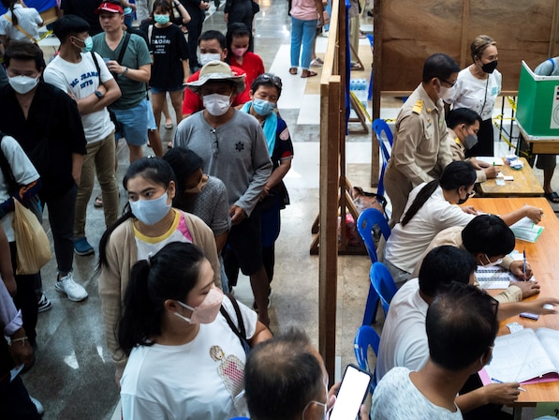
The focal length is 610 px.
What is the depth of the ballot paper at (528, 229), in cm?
371.5
